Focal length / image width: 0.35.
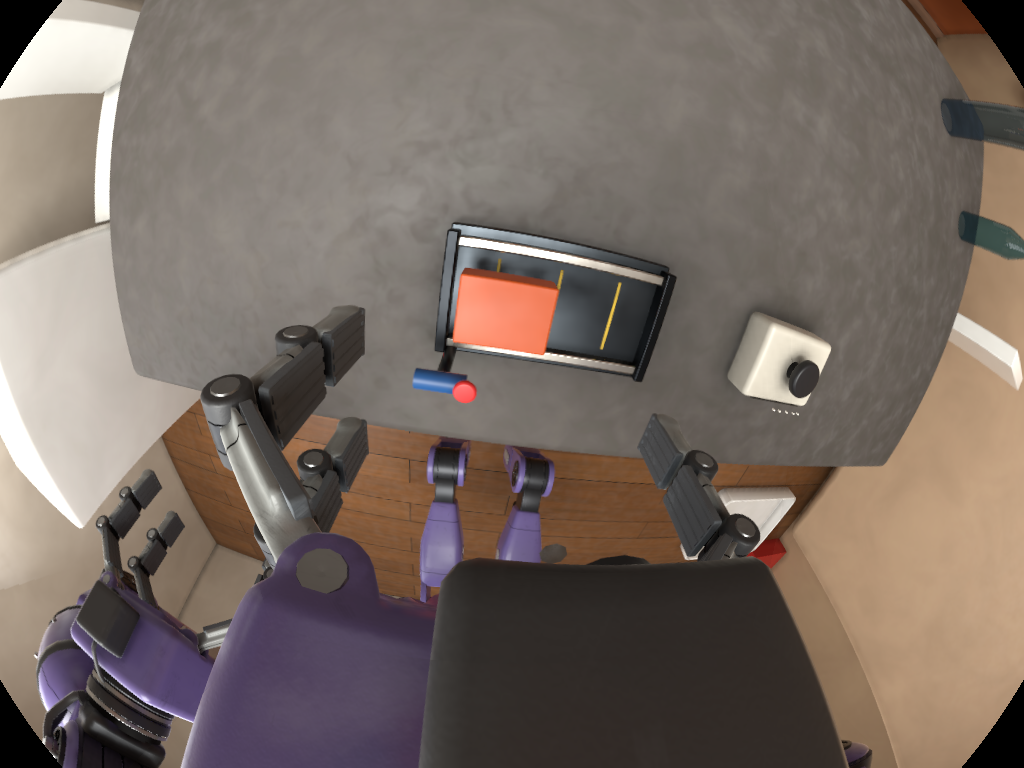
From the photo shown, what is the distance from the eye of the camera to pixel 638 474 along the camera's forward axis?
1.493 metres

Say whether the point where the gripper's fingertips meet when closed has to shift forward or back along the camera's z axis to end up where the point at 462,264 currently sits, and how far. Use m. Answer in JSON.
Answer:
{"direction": "forward", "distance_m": 0.168}

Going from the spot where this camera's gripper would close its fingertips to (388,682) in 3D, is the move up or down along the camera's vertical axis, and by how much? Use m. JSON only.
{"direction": "down", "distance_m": 0.021}

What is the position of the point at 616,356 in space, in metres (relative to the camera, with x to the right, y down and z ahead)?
(0.113, -0.030, 0.373)

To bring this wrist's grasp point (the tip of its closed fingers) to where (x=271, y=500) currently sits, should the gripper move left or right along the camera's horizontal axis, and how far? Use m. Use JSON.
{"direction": "left", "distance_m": 0.040}

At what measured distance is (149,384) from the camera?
0.728 meters

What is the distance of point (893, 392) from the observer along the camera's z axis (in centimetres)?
43.3

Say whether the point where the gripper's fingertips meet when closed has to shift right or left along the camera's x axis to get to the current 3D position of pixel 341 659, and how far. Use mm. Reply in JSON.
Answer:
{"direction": "left", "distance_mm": 18}

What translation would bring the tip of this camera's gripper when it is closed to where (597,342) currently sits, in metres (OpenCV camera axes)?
(0.091, -0.055, 0.211)

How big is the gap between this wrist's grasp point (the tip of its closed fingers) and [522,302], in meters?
0.149

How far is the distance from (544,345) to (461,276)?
0.296 feet

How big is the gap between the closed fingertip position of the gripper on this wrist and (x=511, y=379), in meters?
0.247

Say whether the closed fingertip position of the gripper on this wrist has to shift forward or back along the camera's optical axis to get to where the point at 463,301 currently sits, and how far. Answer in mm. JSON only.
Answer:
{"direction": "forward", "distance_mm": 126}

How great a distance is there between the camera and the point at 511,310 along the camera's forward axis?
0.285m

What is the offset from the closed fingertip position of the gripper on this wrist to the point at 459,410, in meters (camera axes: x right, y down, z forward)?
(-0.061, 0.020, 0.265)

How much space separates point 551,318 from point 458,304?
0.077 m

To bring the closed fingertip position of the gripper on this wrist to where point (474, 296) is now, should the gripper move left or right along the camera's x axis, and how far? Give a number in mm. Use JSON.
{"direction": "left", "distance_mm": 29}

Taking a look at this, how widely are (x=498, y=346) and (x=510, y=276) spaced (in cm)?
6.0

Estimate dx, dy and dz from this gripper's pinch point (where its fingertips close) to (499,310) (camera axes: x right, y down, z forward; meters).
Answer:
(-0.009, -0.071, 0.131)

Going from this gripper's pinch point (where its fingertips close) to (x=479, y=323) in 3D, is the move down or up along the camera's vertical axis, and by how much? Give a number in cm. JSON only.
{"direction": "up", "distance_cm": 6.1}
